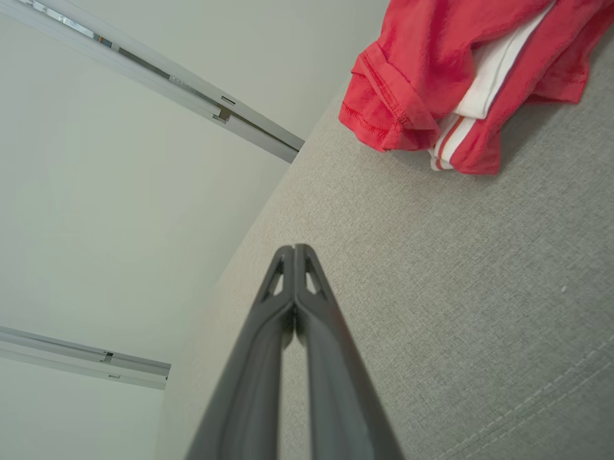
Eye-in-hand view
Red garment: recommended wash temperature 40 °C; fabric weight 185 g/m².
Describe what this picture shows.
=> A grey two-fingered gripper points across a grey fabric-like surface toward a crumpled red and white garment, with pale panels and metal-colored rails on the left.
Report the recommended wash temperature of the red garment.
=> 40 °C
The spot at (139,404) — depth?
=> Roughly 103.9 centimeters.
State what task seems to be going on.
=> reaching for a crumpled garment
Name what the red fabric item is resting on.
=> a grey fabric-like surface
